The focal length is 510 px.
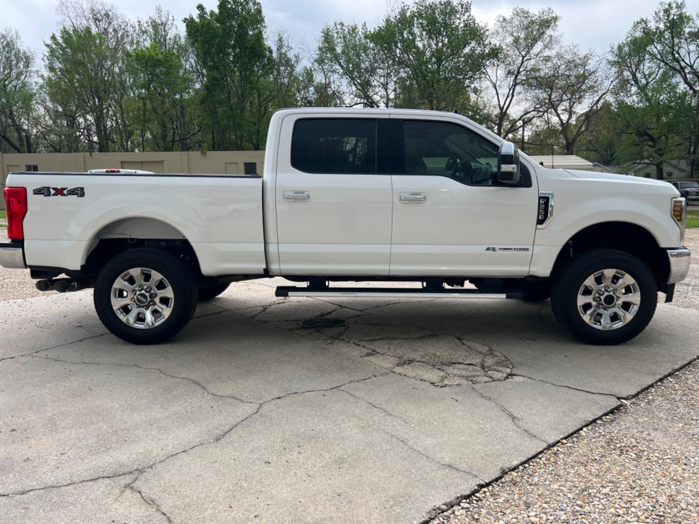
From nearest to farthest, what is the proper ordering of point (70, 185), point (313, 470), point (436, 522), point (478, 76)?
point (436, 522) → point (313, 470) → point (70, 185) → point (478, 76)

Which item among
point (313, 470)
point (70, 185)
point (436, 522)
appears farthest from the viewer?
point (70, 185)

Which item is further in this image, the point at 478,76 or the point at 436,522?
the point at 478,76

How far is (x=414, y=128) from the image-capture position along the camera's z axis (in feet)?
16.1

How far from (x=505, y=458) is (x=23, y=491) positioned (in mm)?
2577

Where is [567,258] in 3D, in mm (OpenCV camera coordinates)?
(2164, -36, 5113)

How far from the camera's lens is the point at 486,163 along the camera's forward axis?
4816 millimetres

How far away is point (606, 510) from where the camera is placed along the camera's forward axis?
97.3 inches

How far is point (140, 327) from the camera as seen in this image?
4.92 meters

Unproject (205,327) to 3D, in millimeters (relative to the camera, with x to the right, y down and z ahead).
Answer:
(-1599, 725, 5715)

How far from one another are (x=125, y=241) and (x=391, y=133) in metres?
2.89

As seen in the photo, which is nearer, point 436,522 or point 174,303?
point 436,522

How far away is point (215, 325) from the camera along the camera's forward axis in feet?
18.9

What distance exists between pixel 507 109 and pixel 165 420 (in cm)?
4045

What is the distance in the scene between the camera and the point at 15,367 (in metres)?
4.45

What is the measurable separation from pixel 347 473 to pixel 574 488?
1.18 metres

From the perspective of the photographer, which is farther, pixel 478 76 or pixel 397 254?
pixel 478 76

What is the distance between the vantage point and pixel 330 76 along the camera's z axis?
37.8m

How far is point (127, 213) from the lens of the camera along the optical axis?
471 cm

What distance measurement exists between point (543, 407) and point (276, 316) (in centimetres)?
340

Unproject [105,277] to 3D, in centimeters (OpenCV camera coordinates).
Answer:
(-227, 15, 479)

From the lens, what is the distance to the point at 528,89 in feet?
124

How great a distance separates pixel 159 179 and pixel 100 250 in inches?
44.2
